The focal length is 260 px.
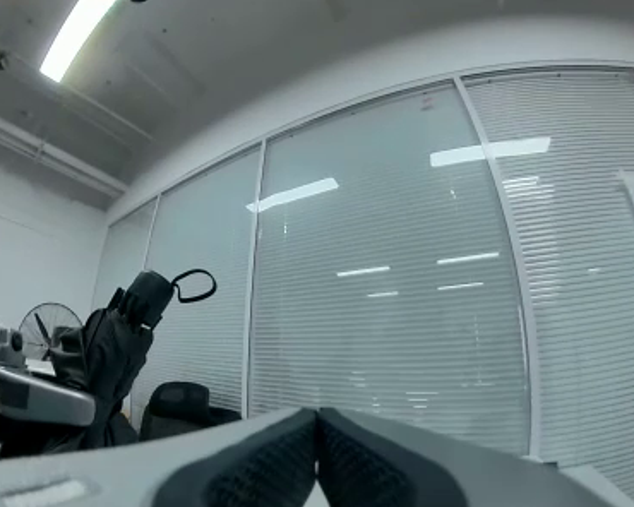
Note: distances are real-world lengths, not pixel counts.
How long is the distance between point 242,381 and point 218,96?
7.795 feet

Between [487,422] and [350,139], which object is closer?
[487,422]

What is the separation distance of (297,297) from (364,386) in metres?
0.457

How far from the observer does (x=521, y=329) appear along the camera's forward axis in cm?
68.5

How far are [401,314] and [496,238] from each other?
0.438 m

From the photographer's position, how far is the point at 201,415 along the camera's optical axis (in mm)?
922

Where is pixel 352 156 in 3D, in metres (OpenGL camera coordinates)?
(0.169, 0.472, -1.224)

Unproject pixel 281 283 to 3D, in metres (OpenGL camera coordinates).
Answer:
(-0.159, -0.134, -1.150)

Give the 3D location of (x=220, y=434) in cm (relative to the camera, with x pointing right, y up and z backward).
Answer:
(-3.5, -6.3, -7.5)

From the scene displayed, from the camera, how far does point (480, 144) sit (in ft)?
3.146

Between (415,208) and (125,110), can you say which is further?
(125,110)

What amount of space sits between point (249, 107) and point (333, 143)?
94.6 centimetres

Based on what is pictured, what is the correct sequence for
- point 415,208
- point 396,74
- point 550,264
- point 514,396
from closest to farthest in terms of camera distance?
point 514,396, point 550,264, point 415,208, point 396,74

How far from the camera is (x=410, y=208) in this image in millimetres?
1003

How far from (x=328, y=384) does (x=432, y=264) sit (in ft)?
1.952

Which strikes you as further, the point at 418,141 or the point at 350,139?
the point at 350,139

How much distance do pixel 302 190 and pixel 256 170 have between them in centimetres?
40.9

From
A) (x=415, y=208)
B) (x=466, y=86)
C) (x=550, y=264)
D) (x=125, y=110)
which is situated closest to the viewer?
(x=550, y=264)

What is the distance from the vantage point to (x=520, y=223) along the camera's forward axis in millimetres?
795

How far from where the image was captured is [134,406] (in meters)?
1.367

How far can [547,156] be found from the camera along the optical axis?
0.819 m

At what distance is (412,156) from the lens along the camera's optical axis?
1.081 metres

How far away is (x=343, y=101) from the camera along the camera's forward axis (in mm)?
1388
